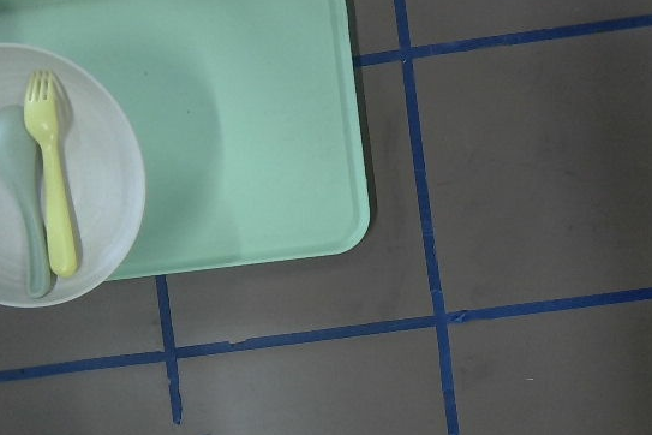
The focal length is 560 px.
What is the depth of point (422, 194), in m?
0.497
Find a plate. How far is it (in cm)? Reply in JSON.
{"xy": [100, 153], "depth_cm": 50.1}
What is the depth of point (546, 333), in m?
0.495
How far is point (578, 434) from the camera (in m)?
0.495
